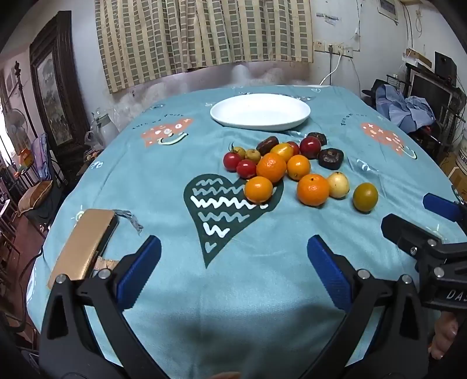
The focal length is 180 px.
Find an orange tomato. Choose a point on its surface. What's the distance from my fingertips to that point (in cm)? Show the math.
Where the fingertips would meet: at (232, 231), depth: about 13.1 cm
Orange tomato: at (271, 166), depth: about 24.0 cm
Ahead = object depth - fingertip depth = 24.0 - 13.1 = 10.9 cm
Right of the fingertips: about 5.3 cm
Down from the fingertips: about -6.1 cm
Distance = sqrt(ahead^2 + right^2 + down^2) = sqrt(10.9^2 + 5.3^2 + (-6.1)^2) = 13.6 cm
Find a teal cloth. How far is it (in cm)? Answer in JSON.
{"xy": [258, 313], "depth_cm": 12.6}
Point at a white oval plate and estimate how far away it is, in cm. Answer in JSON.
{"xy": [268, 112], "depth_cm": 46.0}
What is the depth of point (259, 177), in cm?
22.9
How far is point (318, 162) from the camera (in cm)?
27.4
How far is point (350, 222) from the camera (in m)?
0.18
